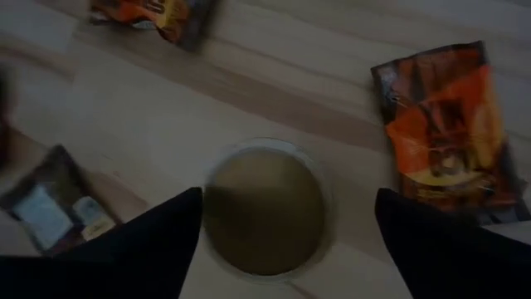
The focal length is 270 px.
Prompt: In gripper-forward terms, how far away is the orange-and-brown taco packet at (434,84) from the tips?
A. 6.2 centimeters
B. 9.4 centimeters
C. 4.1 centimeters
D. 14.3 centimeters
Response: B

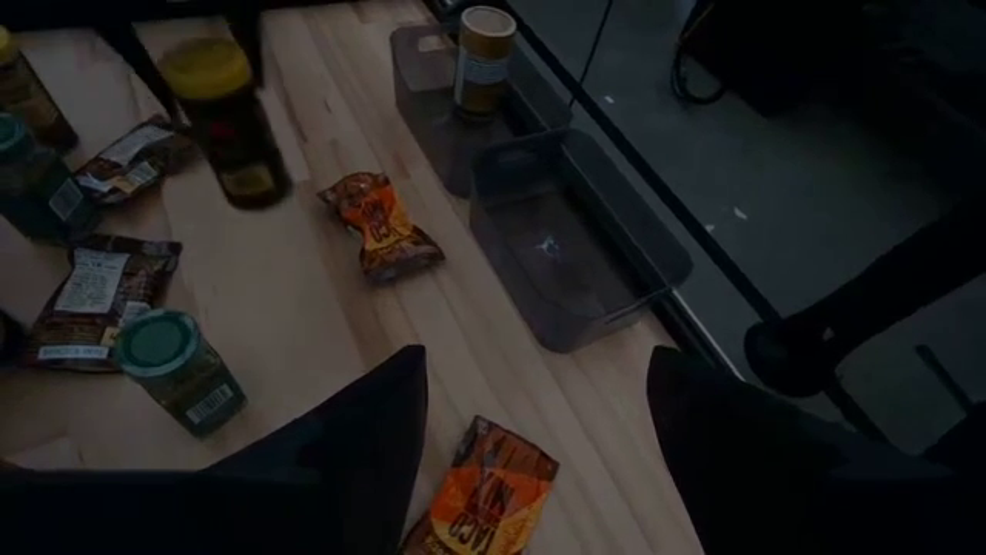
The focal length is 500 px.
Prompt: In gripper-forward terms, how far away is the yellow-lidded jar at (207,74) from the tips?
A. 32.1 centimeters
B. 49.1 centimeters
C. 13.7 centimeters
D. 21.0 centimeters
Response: D

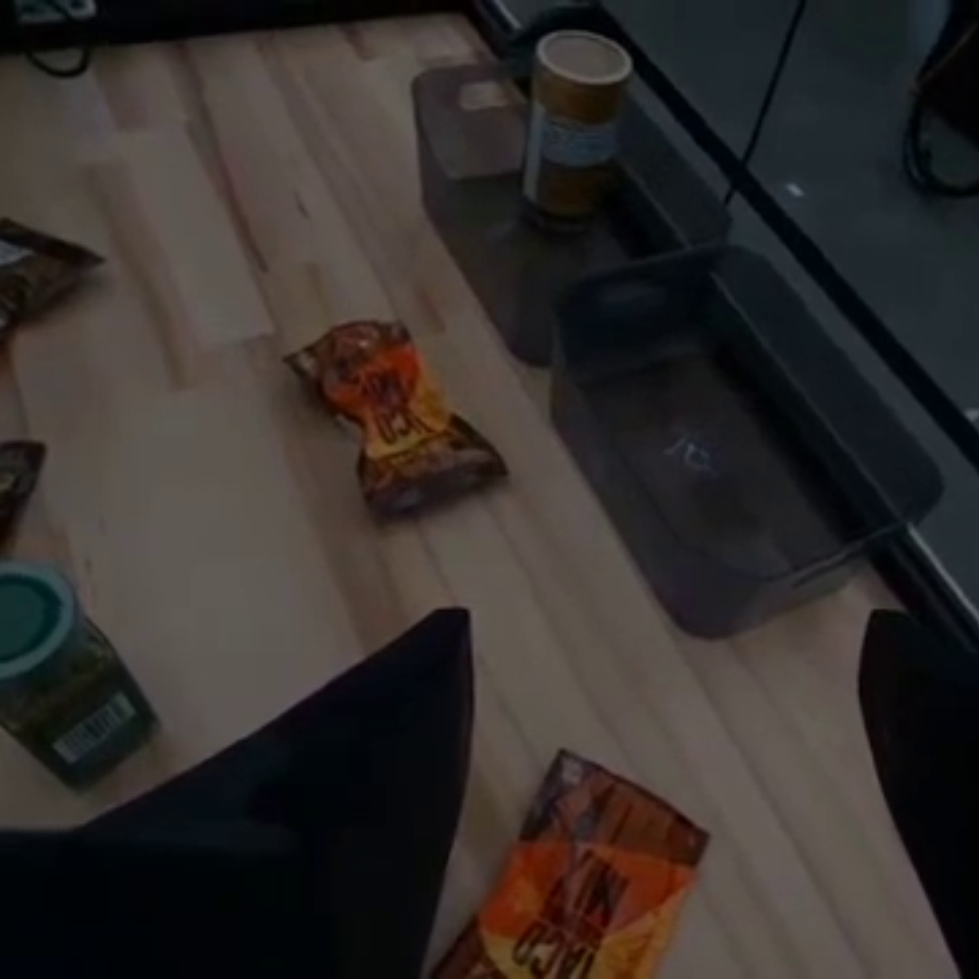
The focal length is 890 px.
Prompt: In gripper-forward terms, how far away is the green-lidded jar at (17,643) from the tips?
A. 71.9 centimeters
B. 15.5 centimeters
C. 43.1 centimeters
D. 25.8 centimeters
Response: B

